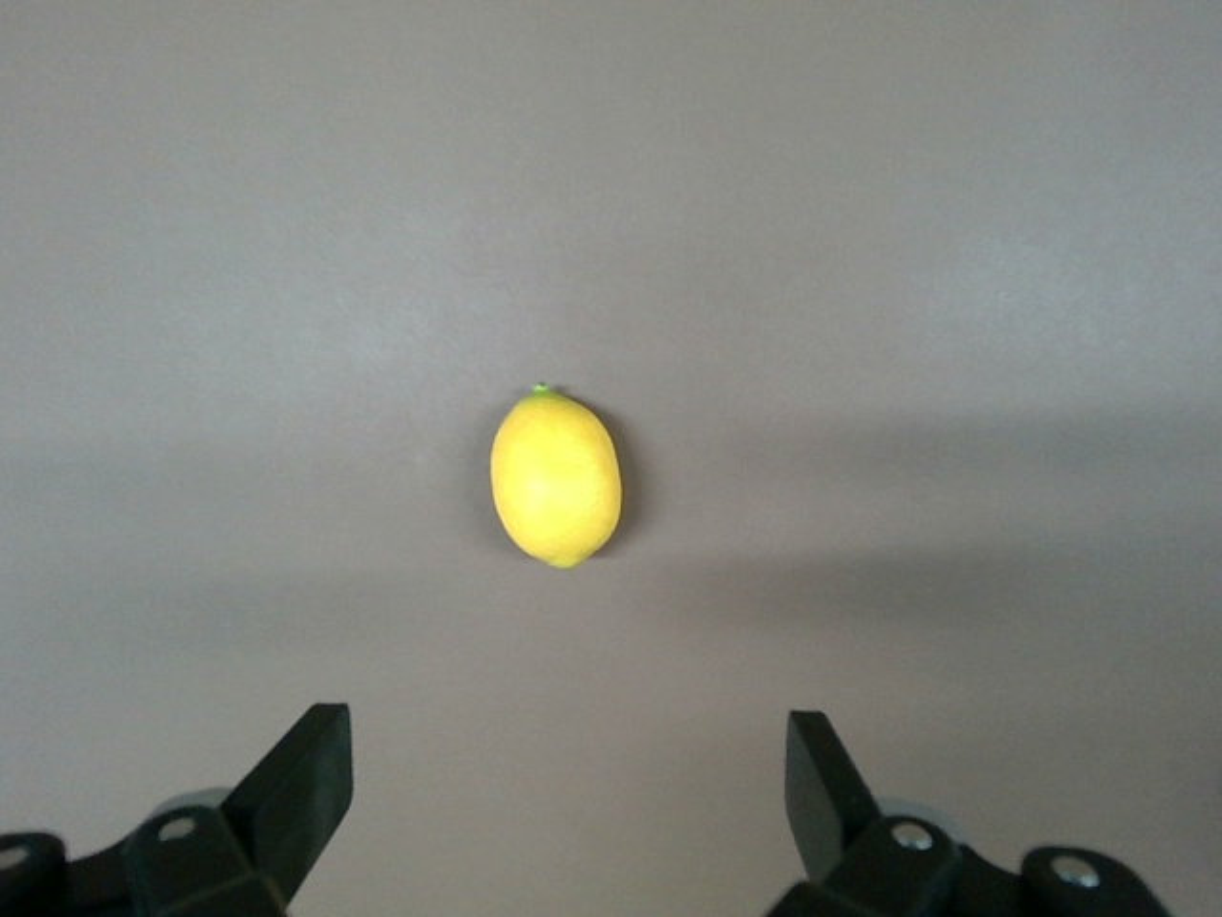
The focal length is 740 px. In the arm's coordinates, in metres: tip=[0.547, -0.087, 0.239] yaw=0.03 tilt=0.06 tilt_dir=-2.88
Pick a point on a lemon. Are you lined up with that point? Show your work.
Lemon: at (558, 491)
Spot straight below the gripper: (623, 535)
Gap right in the picture ~ -0.028 m
Gap up in the picture ~ 0.032 m
Picture right, in the arm's axes = (cos(yaw), sin(yaw)) = (cos(0.03), sin(0.03)) = (1.000, 0.030)
Picture up, in the arm's axes = (-sin(yaw), cos(yaw)) = (-0.030, 1.000)
Move = gap right * picture right + gap up * picture up = -0.028 * (1.000, 0.030) + 0.032 * (-0.030, 1.000) = (-0.029, 0.031) m
New position = tip + move = (0.547, -0.087) + (-0.029, 0.031) = (0.518, -0.056) m
Length of the move = sqrt((-0.029)**2 + 0.031**2) = 0.042 m
Lined up (within 0.02 m)? 0.042 >= 0.02, so no
